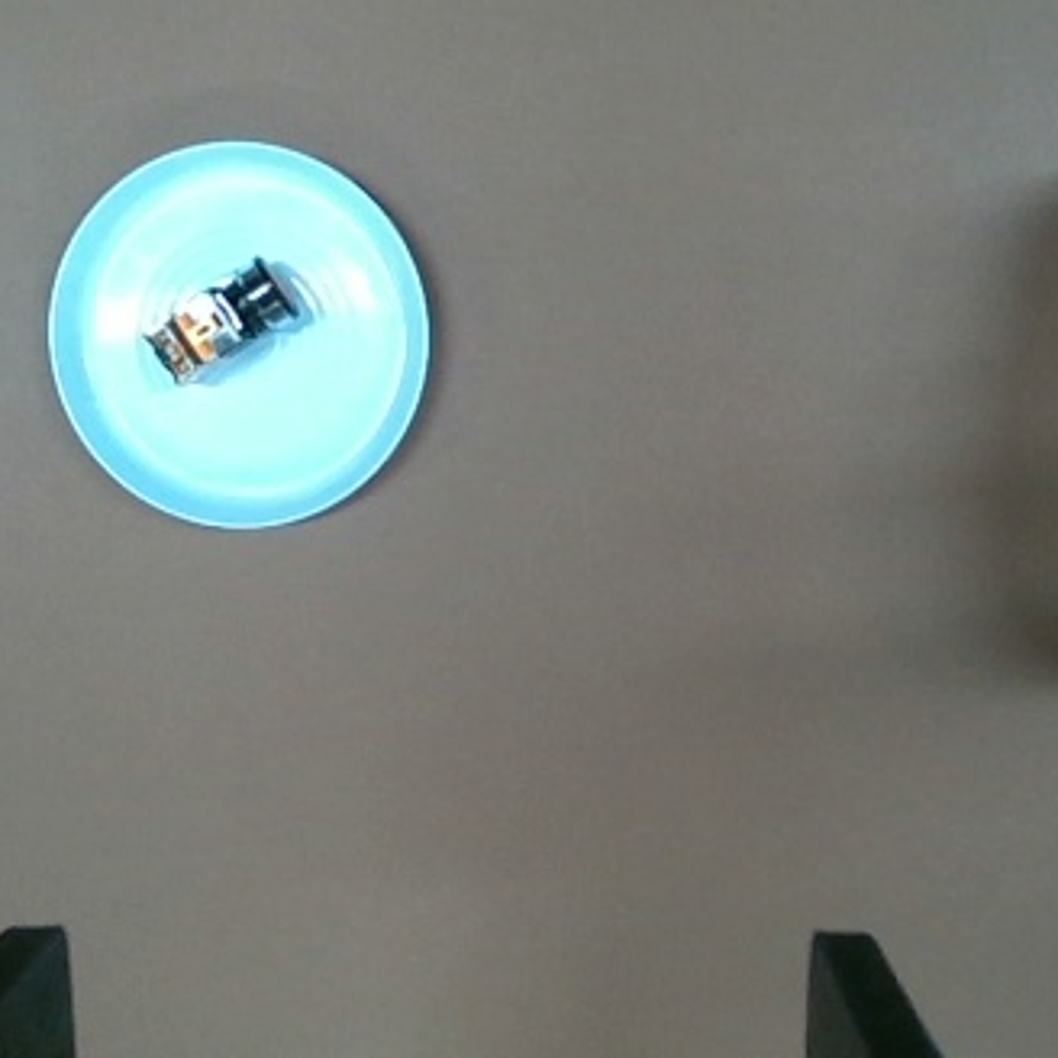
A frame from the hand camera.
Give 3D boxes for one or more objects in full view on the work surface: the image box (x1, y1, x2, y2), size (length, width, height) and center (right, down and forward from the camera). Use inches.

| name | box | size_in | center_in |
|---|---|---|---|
| light blue plate | [48, 142, 429, 529] | [7.1, 7.1, 0.6] | [-5.5, -3.7, 24.0] |

